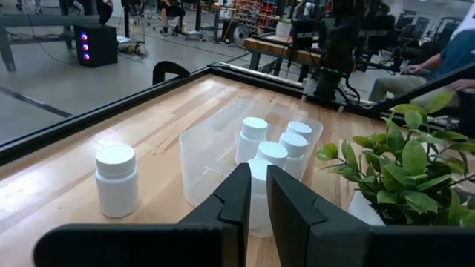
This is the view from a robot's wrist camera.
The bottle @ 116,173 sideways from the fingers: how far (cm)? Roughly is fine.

Left 13 centimeters

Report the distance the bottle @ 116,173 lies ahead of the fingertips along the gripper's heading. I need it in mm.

Approx. 107 millimeters

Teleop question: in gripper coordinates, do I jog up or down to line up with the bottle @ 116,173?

Down

